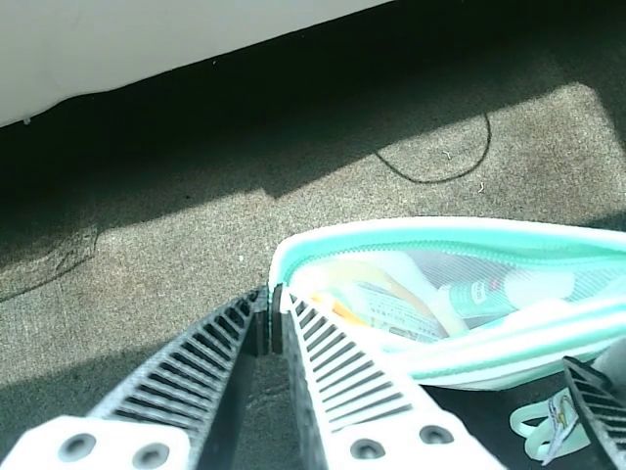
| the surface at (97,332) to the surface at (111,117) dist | 12 cm |
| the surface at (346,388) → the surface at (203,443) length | 3 cm |
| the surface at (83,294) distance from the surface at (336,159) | 16 cm |
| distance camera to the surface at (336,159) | 24 cm |
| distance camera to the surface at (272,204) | 24 cm |
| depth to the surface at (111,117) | 24 cm |
